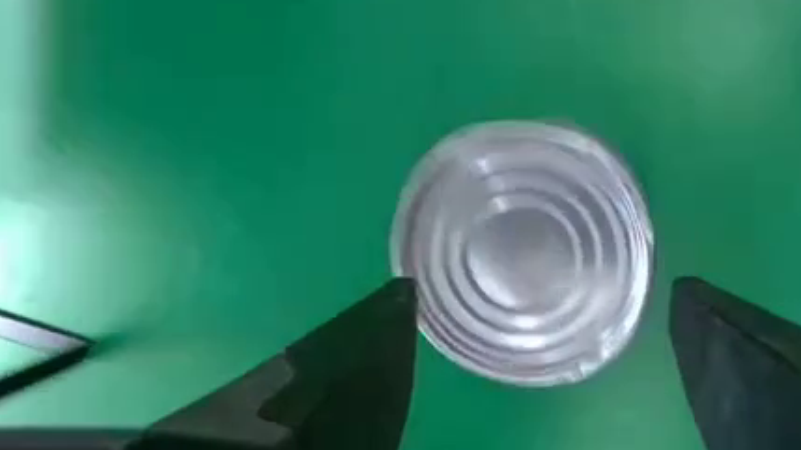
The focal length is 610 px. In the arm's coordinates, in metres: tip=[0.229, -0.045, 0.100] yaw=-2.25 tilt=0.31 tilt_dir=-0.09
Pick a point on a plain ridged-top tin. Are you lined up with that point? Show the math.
Plain ridged-top tin: at (523, 251)
Spot straight below the gripper: (570, 236)
Offset right in the picture ≈ -0.014 m
Offset up in the picture ≈ -0.005 m
Picture right, in the arm's axes = (cos(yaw), sin(yaw)) = (cos(-2.25), sin(-2.25)) = (-0.628, -0.778)
Picture up, in the arm's axes = (-sin(yaw), cos(yaw)) = (0.778, -0.628)
Move = offset right × picture right + offset up × picture up = -0.014 × (-0.628, -0.778) + (-0.005) × (0.778, -0.628) = (0.005, 0.014) m
New position = tip + move = (0.229, -0.045) + (0.005, 0.014) = (0.234, -0.031) m
Distance to move = √(0.005² + 0.014²) = 0.015 m
Lined up (within 0.02 m)? 0.015 < 0.02, so yes
